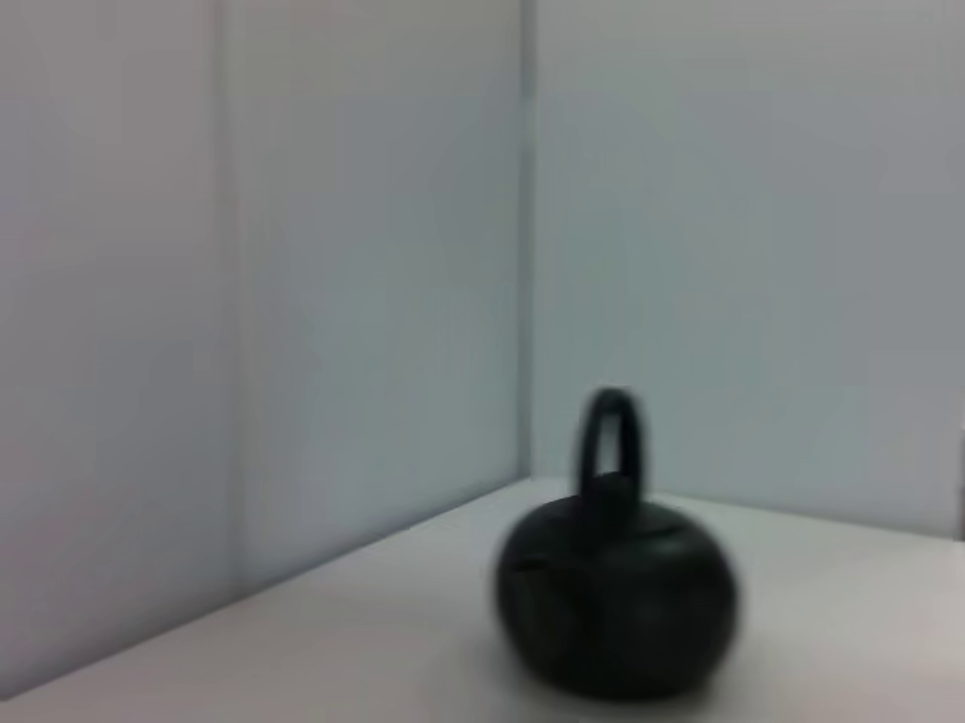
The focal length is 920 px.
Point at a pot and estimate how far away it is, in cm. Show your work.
Location: (618, 592)
Edges: (503, 626), (687, 517)
Span in pixels = √((687 − 503)² + (626 − 517)²) = 214 px
True span ≈ 11.2 cm
Distance from the camera = focal length × true span / span in pixels = 920 × 11.2 / 214 = 48.1 cm
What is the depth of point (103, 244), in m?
0.494
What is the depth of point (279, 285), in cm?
60.7
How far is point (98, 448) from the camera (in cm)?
50.3
